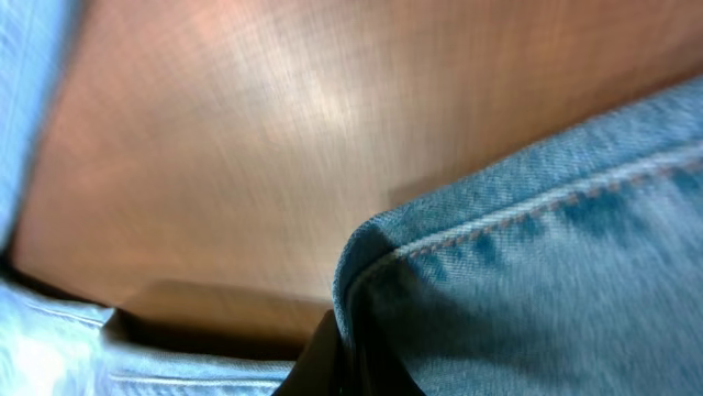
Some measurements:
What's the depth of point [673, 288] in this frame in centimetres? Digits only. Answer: 6.7
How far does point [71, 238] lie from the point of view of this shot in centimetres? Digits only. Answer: 20.5
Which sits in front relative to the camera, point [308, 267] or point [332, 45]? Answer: point [332, 45]
